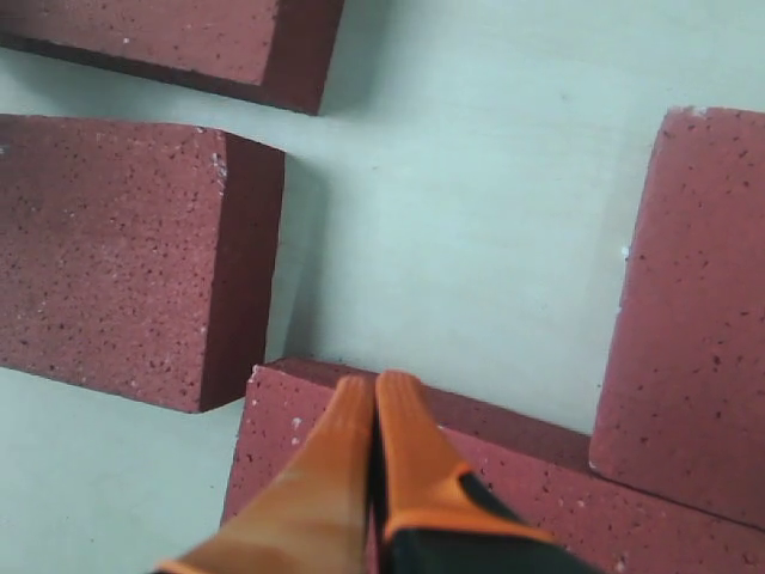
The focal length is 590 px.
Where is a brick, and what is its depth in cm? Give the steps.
Pixel: (139, 227)
Opposite edges: (125, 396), (143, 125)
Size in the image = sqrt((143 - 125)**2 + (396 - 125)**2) = 272 px
Physical size ~ 11.6 cm
Depth = focal length * physical size / size in the image = 590 * 11.6 / 272 = 25.2 cm
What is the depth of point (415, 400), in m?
0.103
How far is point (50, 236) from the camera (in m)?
0.270
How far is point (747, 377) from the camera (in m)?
0.173
